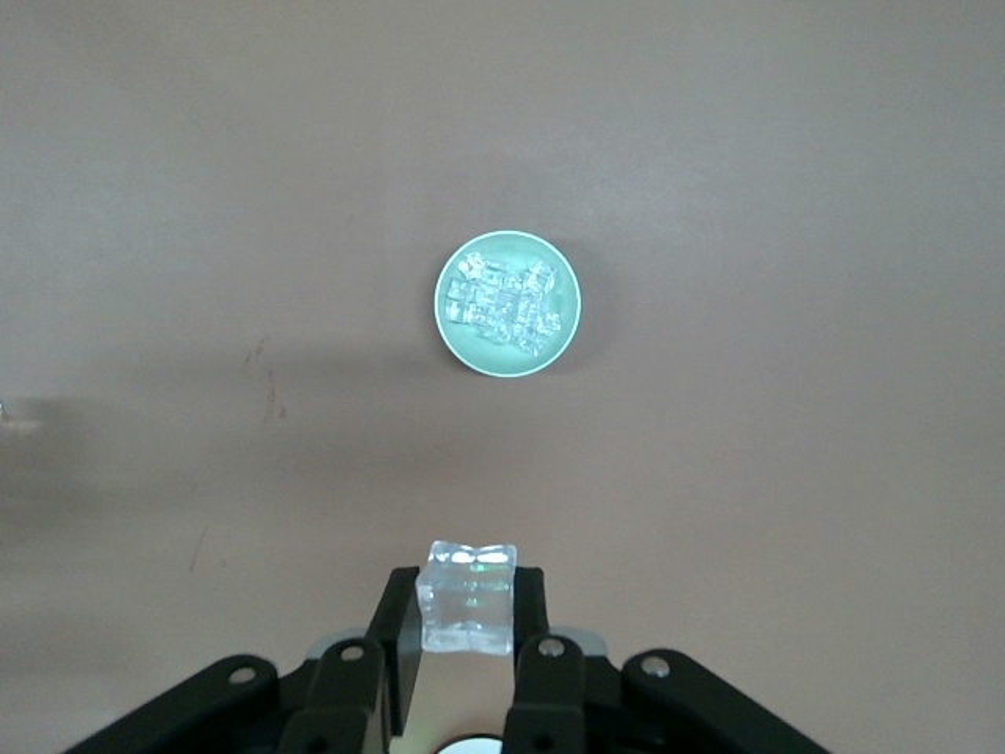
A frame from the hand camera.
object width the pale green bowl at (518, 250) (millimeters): 134
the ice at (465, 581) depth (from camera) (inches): 6
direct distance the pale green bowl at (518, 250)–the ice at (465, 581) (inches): 18
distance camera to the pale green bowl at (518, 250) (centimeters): 58
